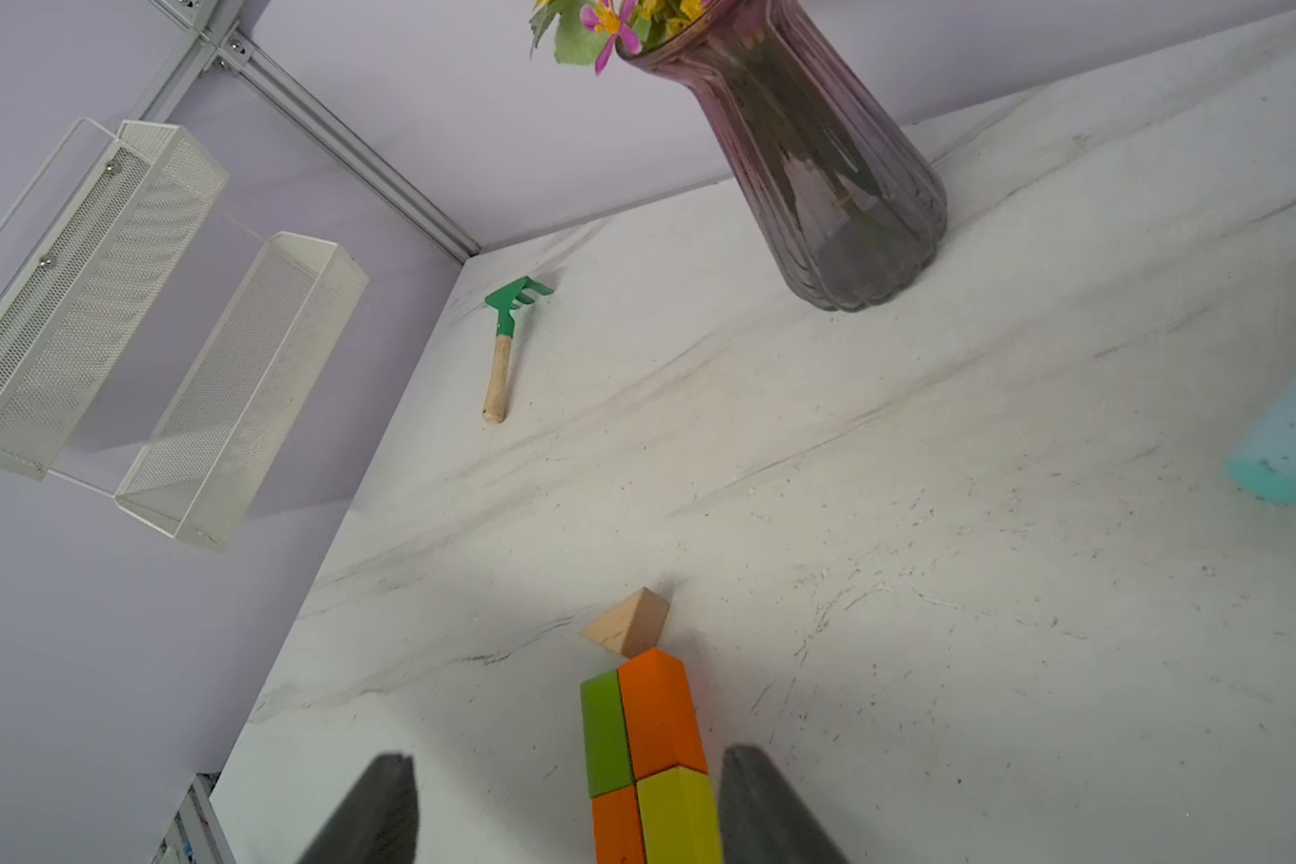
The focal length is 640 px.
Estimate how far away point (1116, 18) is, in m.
0.38
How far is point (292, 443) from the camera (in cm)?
82.9
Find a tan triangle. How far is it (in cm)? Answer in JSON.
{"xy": [629, 624], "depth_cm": 39.4}
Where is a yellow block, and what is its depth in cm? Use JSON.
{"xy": [680, 839], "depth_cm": 31.4}
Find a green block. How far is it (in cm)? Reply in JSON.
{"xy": [605, 733], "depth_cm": 37.1}
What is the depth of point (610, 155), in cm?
66.3
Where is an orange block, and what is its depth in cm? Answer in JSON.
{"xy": [658, 710], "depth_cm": 35.4}
